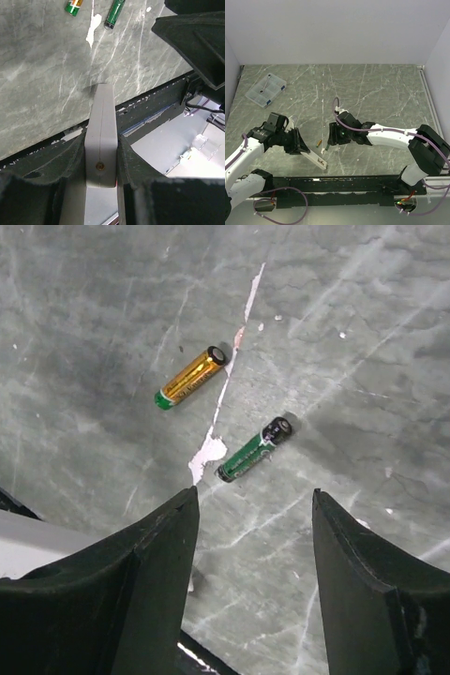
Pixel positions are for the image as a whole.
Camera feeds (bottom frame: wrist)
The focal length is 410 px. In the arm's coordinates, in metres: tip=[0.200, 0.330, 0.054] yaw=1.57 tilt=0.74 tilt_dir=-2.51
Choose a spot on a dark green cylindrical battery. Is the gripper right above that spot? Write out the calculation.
Dark green cylindrical battery: pixel (254, 449)
Going straight down, the gripper lands at: (301, 465)
Error right in the picture: about -0.018 m
Error up in the picture: about 0.007 m
Picture right, in the arm's axes = (cos(yaw), sin(yaw)) = (cos(1.57), sin(1.57)) = (0.001, 1.000)
Picture up, in the arm's axes = (-sin(yaw), cos(yaw)) = (-1.000, 0.001)
Move = error right * picture right + error up * picture up = -0.018 * (0.001, 1.000) + 0.007 * (-1.000, 0.001) = (-0.007, -0.018) m
Goal = tip + move = (0.200, 0.330) + (-0.007, -0.018) = (0.193, 0.312) m
Length of the move = sqrt((-0.007)^2 + (-0.018)^2) = 0.019 m
Lined up (within 0.02 m)? 0.019 < 0.02, so yes
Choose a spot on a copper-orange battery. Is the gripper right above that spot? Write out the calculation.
Copper-orange battery: pixel (190, 378)
Going straight down, the gripper lands at: (301, 465)
Error right in the picture: about -0.052 m
Error up in the picture: about 0.037 m
Picture right, in the arm's axes = (cos(yaw), sin(yaw)) = (cos(1.57), sin(1.57)) = (0.001, 1.000)
Picture up, in the arm's axes = (-sin(yaw), cos(yaw)) = (-1.000, 0.001)
Move = error right * picture right + error up * picture up = -0.052 * (0.001, 1.000) + 0.037 * (-1.000, 0.001) = (-0.037, -0.052) m
Goal = tip + move = (0.200, 0.330) + (-0.037, -0.052) = (0.163, 0.278) m
Length of the move = sqrt((-0.037)^2 + (-0.052)^2) = 0.064 m
Lined up (within 0.02 m)? 0.064 >= 0.02, so no
